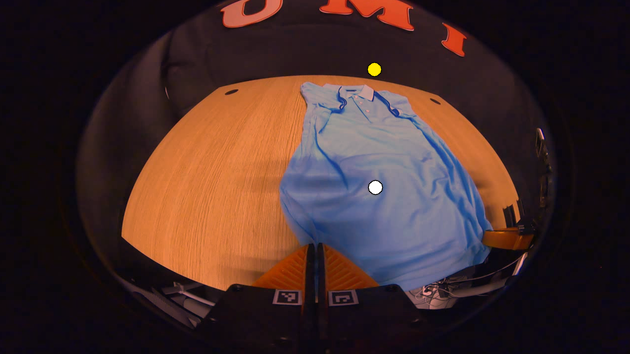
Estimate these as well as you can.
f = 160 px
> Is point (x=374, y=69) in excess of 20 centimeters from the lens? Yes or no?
yes
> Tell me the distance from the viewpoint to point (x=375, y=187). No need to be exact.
approximately 21 centimeters
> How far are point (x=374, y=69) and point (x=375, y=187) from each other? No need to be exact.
approximately 64 centimeters
